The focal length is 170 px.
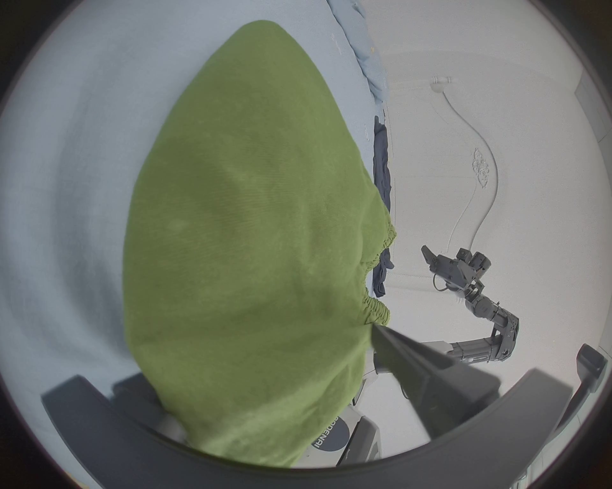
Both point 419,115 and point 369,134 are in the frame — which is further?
point 419,115

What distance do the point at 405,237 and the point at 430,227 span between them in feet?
0.458

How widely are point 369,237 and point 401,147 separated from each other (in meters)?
0.989

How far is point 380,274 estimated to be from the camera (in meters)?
0.487

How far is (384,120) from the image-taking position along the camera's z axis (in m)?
0.794

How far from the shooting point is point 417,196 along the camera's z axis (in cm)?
76.8

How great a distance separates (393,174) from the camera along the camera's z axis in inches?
32.89

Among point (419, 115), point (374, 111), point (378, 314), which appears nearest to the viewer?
point (378, 314)

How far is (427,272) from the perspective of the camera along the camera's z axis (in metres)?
0.742

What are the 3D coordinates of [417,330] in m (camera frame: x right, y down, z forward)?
(0.627, 0.483, 0.752)

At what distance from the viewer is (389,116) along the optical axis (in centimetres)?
82.6

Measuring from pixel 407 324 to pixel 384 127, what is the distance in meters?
0.963

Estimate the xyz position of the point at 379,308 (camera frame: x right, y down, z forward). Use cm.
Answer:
(9.5, 8.2, 19.4)

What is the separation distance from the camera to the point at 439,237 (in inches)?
27.98

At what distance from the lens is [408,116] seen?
758 millimetres

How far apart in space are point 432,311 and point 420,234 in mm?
423

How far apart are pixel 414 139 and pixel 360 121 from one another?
0.750 m

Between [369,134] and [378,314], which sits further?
[369,134]

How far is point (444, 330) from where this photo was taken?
0.674 metres

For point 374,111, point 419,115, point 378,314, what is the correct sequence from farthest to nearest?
1. point 419,115
2. point 374,111
3. point 378,314

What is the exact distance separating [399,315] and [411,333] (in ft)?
0.442

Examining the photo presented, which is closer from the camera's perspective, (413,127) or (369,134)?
(369,134)

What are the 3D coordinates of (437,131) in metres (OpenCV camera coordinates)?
(0.764, -0.658, 0.678)
